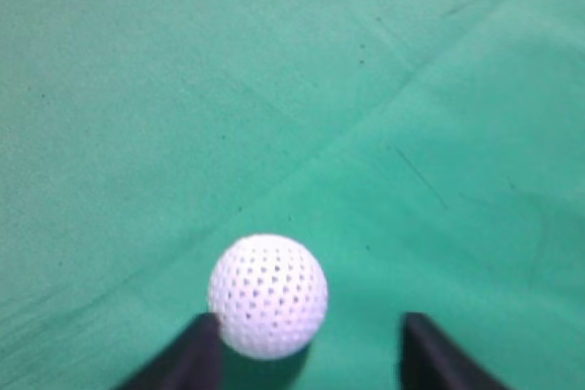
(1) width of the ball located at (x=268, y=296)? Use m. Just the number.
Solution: 0.039
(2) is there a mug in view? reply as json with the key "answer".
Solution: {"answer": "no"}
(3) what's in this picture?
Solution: a white dimpled ball sits on a green, slightly creased surface, with two dark, blurry gripper fingers at the bottom edge.
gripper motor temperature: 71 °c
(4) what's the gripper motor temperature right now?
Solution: the gripper motor is at 71 °c.
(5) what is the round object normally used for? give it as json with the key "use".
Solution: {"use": "playing golf"}
